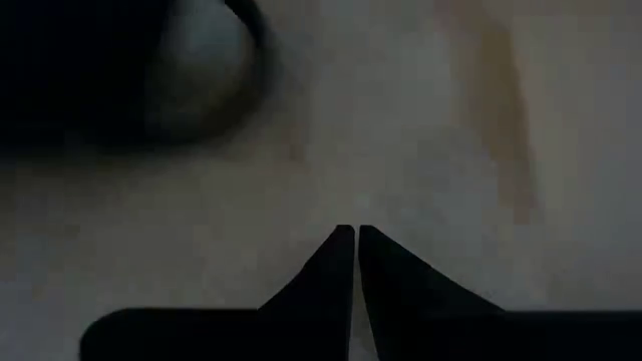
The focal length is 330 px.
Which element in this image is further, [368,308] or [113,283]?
[113,283]

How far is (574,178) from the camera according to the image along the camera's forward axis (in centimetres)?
12.9

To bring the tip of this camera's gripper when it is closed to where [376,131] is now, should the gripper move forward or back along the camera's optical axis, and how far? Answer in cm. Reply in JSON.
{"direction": "forward", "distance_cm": 3.0}

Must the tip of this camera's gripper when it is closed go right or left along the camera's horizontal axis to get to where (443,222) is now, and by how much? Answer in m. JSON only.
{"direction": "right", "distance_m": 0.037}

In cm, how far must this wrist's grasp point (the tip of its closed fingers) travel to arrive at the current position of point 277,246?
3.2

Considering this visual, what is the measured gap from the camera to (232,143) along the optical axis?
0.465ft

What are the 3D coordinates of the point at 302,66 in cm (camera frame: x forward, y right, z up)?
(15.5, -1.0, 5.6)

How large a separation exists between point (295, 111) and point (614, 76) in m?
0.144

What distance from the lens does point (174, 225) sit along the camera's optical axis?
13.3 centimetres

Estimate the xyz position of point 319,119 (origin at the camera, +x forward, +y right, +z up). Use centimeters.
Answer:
(14.4, -0.2, 2.8)

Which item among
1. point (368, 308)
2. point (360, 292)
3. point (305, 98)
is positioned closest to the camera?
point (368, 308)

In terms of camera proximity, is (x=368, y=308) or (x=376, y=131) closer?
(x=368, y=308)

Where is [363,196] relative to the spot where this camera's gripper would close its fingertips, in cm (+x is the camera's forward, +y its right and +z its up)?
(2.0, 0.6, 1.4)

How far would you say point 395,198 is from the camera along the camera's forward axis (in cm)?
12.9

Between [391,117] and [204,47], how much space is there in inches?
3.75

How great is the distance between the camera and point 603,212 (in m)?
0.124

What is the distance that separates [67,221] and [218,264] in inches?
2.80

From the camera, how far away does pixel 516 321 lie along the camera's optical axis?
0.034 meters

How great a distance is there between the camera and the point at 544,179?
13.1 cm

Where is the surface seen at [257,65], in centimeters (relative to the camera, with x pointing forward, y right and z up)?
(15.5, -3.2, 5.6)

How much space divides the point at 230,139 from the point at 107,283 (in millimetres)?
75

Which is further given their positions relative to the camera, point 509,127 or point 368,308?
point 509,127

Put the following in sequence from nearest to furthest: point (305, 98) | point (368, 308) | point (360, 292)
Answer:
point (368, 308)
point (360, 292)
point (305, 98)

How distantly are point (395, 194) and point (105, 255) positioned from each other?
120mm

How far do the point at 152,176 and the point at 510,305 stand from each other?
5.91 inches

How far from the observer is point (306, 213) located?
128 mm

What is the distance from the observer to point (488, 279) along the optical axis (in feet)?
0.383
